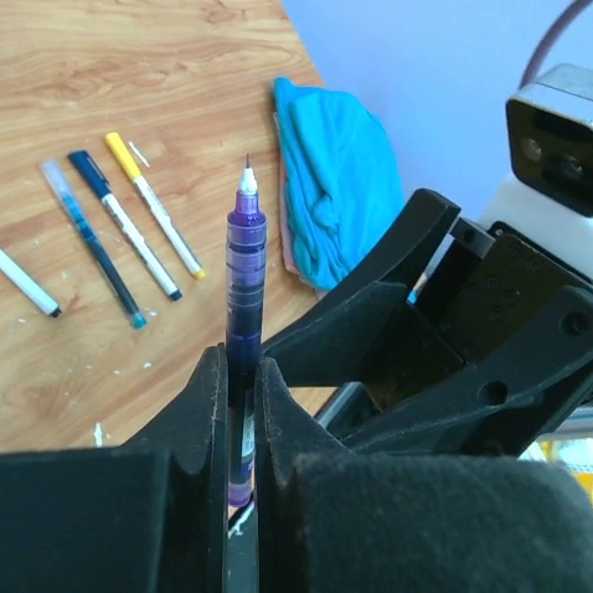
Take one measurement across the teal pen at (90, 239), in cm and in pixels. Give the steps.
Physical size: about 14.2 cm
Opposite edges: (46, 160), (139, 327)
Size in pixels = sqrt((139 - 46)^2 + (327 - 160)^2) = 191 px
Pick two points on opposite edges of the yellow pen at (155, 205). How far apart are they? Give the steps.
Physical size: about 14.0 cm
Opposite edges: (109, 134), (202, 277)
Size in pixels = sqrt((202 - 109)^2 + (277 - 134)^2) = 171 px
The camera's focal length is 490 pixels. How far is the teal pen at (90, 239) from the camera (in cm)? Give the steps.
Depth = focal length * physical size / size in pixels = 490 * 14.2 / 191 = 36.4 cm
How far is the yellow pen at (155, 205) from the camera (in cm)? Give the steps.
Depth = focal length * physical size / size in pixels = 490 * 14.0 / 171 = 40.1 cm
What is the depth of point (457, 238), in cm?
21.0
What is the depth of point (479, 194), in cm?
68.4
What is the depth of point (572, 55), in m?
0.555
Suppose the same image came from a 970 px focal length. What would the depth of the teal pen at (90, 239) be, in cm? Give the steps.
Depth = focal length * physical size / size in pixels = 970 * 14.2 / 191 = 72.1 cm
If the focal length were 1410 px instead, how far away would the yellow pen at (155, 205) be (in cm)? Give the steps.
Depth = focal length * physical size / size in pixels = 1410 * 14.0 / 171 = 115.4 cm
